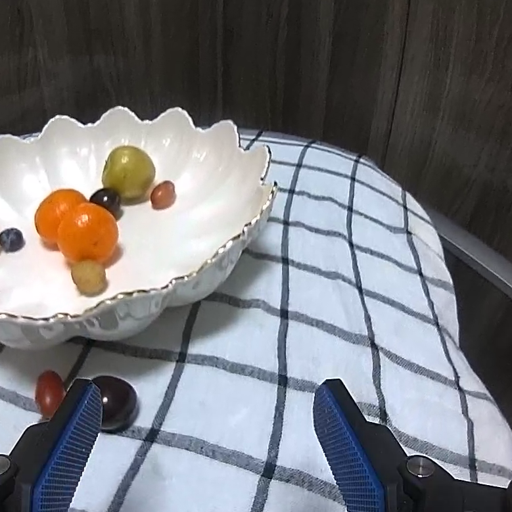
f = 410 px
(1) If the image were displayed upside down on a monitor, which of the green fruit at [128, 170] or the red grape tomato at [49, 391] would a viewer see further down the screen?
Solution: the green fruit
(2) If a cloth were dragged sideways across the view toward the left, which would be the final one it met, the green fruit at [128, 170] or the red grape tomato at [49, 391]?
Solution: the red grape tomato
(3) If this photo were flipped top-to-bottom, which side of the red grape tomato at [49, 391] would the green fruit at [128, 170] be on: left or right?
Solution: right
